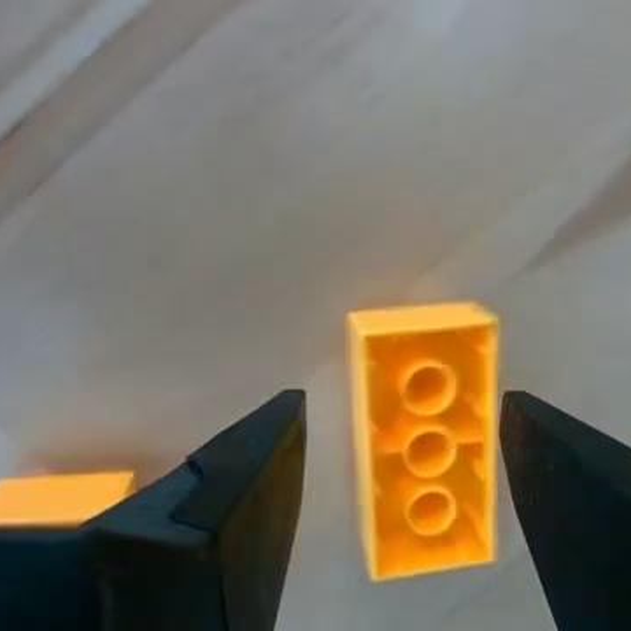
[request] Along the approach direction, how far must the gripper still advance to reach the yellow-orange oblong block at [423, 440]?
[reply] 0.7 inches
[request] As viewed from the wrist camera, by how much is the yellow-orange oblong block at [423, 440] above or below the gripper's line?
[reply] 0.6 inches down
